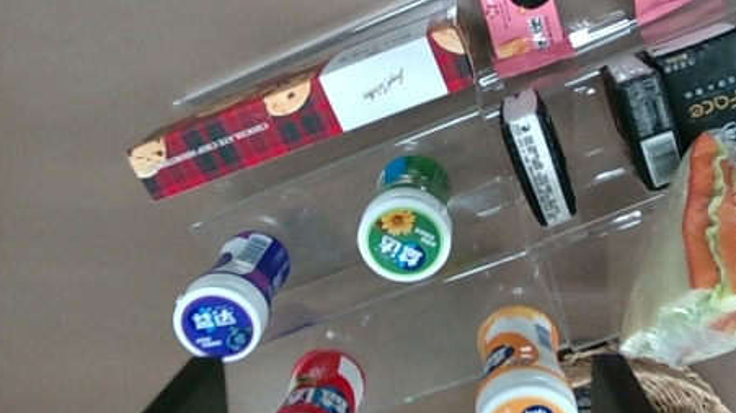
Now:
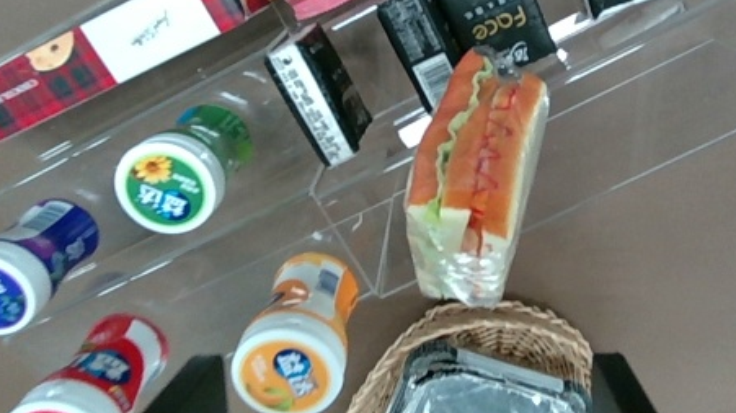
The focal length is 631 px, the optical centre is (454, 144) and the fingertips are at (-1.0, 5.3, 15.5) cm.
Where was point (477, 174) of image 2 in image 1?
out of view
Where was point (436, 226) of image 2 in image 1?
[704, 305]
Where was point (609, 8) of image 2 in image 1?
out of view
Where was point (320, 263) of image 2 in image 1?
[532, 317]
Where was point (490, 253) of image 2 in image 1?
out of view
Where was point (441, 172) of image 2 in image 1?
[717, 256]
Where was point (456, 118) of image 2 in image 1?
[712, 201]
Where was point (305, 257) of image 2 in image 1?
[516, 310]
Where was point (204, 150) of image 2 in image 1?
[442, 207]
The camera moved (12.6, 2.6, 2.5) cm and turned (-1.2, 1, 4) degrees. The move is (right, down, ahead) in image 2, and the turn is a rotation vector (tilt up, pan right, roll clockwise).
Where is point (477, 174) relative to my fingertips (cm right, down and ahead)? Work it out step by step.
Match in image 1: out of view, so can't triangulate
Depth by eye ≈ 26.9 cm
Right of the camera = (x - centre x) * depth / focal length = (477 - 454) * 26.9 / 631 = 1.0 cm
Down from the camera = (y - centre y) * depth / focal length = (174 - 144) * 26.9 / 631 = 1.3 cm
Offset = (right, down, depth) - fingertips = (1.0, 1.3, 26.9) - (-1.0, 5.3, 15.5) = (2.0, -4.0, 11.4) cm
Would the fingertips close on that exact spot? no
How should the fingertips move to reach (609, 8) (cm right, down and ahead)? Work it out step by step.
Match in image 1: out of view, so can't triangulate
Depth by eye ≈ 36.5 cm
Right of the camera = (x - centre x) * depth / focal length = (609 - 454) * 36.5 / 631 = 9.0 cm
Down from the camera = (y - centre y) * depth / focal length = (8 - 144) * 36.5 / 631 = -7.9 cm
Offset = (right, down, depth) - fingertips = (9.0, -7.9, 36.5) - (-1.0, 5.3, 15.5) = (10.0, -13.2, 21.0) cm
Would the fingertips close on that exact spot? no
